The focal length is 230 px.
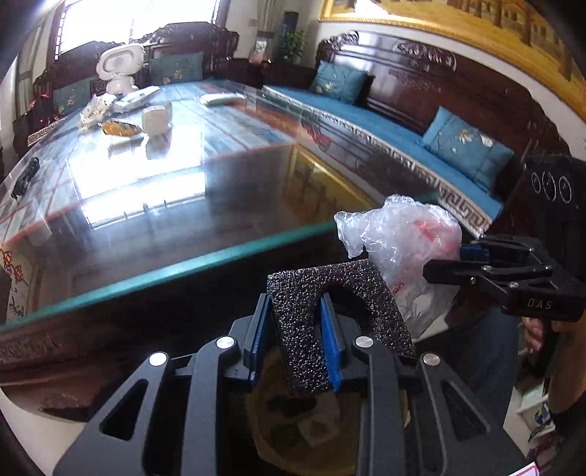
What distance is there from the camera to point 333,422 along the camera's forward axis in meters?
0.439

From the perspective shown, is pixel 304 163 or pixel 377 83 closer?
pixel 304 163

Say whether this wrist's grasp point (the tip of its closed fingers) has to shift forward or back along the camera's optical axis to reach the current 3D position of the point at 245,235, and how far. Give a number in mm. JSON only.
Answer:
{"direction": "forward", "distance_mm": 57}

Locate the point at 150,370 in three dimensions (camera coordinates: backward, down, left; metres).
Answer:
(-0.056, 0.043, 0.048)

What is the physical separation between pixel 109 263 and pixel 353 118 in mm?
1240

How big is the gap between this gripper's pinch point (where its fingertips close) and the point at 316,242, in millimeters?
93

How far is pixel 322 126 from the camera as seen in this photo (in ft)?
1.570

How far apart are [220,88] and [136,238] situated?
36.36 inches

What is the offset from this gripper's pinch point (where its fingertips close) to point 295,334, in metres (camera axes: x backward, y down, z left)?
(0.031, 0.007, -0.001)

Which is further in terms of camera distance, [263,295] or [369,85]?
[369,85]

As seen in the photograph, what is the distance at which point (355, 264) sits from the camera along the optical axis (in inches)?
5.15

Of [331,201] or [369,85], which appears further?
[369,85]

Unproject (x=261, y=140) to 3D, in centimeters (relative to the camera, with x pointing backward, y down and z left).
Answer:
(-34.6, -17.4, 5.5)

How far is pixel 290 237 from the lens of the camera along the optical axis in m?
0.196

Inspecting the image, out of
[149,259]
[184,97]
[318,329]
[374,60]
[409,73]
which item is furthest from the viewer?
[374,60]

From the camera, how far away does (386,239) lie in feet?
0.442

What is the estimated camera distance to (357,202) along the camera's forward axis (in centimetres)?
26.0

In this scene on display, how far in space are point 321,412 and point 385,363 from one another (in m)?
0.558

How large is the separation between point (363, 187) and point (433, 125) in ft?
3.626

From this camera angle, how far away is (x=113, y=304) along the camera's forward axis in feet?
0.409

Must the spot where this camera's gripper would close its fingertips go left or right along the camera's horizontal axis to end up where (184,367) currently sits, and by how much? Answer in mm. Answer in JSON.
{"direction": "left", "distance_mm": 40}

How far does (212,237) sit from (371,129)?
1.044m

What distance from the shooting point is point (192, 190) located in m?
0.218

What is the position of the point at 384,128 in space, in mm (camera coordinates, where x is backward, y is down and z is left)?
(-1061, -643, -499)

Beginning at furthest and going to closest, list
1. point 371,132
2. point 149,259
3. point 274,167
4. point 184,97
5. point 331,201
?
point 371,132 → point 184,97 → point 274,167 → point 331,201 → point 149,259

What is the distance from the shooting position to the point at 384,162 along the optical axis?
1.276 ft

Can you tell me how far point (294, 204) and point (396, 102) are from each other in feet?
4.934
